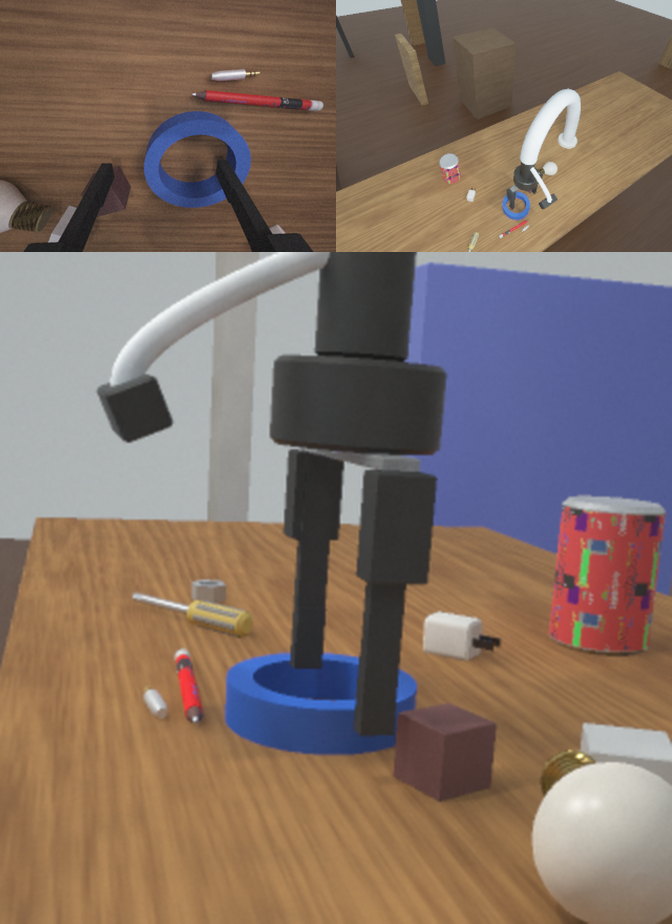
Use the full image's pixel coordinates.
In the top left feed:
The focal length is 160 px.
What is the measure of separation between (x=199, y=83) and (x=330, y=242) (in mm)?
327

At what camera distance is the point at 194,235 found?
236mm

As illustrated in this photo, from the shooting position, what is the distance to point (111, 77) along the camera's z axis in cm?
14.7

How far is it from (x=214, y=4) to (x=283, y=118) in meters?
0.126

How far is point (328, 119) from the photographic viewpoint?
0.168 meters

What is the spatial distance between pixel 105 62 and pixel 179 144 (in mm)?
107

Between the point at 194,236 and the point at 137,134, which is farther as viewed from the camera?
the point at 194,236

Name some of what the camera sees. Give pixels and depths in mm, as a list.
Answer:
- cube (114, 193): 159 mm
- plug (232, 75): 140 mm
- bulb (20, 210): 165 mm
- pen (259, 100): 149 mm

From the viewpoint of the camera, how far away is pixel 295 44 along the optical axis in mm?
140

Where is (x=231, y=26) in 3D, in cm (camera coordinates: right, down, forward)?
(5.2, -8.2, 13.3)

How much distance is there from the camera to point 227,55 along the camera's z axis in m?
0.142

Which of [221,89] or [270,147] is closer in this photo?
[221,89]

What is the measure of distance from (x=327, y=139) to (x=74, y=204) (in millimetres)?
307

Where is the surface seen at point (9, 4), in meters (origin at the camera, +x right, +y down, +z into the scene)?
(-0.121, -0.092, 0.124)

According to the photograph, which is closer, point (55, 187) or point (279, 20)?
point (279, 20)

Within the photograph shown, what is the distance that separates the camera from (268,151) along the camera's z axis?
0.182 metres

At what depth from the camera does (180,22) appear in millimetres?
131

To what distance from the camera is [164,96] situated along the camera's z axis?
15.5 centimetres
